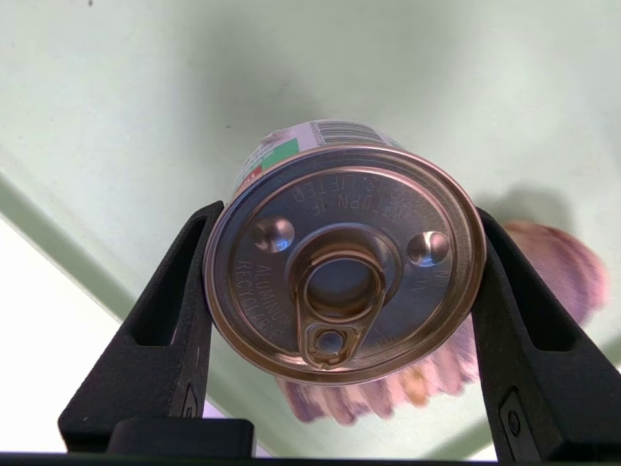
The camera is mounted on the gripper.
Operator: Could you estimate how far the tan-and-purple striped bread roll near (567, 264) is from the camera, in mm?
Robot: ~170 mm
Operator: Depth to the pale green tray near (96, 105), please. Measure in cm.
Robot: ~17.2 cm
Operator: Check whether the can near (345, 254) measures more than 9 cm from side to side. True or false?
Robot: false
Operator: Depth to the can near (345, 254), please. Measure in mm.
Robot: ~93 mm
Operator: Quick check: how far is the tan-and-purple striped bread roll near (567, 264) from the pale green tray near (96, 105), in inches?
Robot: ~8.0 in
